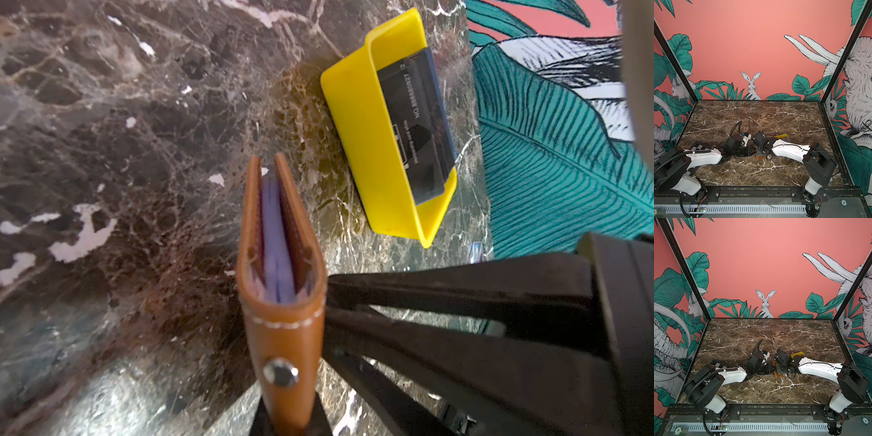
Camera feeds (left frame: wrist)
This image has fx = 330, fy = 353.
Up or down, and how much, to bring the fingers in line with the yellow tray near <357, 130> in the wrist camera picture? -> Roughly 0.042m up.
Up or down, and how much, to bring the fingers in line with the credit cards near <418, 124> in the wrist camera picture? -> Roughly 0.043m up.
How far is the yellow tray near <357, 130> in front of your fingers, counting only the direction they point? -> I'd say 0.144m.
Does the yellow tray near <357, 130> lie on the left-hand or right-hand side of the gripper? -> It's right for the yellow tray near <357, 130>.
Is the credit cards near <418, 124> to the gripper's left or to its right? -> Looks like right.
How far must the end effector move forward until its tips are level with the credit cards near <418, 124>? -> 0.157m from the fingertips.
